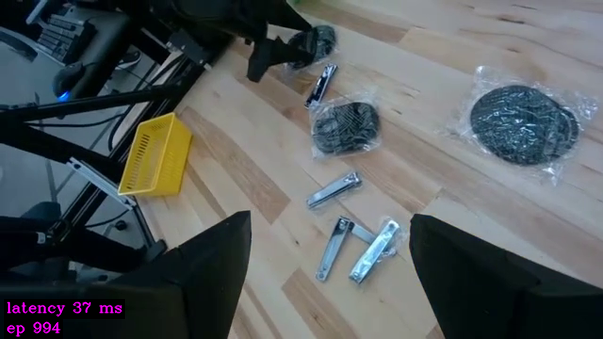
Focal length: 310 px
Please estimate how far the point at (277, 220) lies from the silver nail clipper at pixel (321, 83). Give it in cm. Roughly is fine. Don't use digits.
twenty-two centimetres
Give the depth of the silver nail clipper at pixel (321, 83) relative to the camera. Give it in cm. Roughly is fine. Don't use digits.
forty-seven centimetres
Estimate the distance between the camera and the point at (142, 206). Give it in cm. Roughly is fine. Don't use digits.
sixty-one centimetres
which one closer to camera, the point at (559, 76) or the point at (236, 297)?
the point at (236, 297)
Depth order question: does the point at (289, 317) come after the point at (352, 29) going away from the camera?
no
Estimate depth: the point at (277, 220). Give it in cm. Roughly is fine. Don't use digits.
forty-three centimetres
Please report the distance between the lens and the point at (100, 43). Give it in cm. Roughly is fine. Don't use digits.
eighty-seven centimetres
